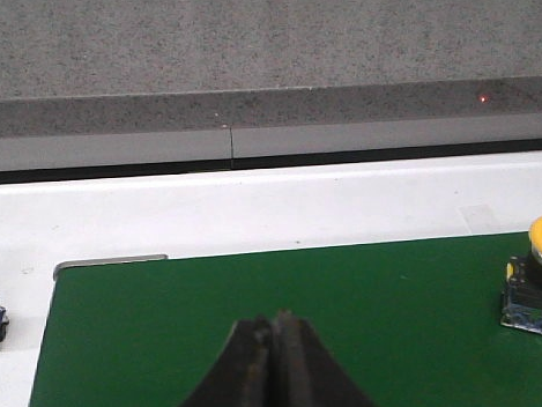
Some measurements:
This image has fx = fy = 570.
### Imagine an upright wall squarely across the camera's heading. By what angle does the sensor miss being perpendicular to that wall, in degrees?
roughly 47°

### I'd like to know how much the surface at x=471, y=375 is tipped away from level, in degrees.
roughly 2°

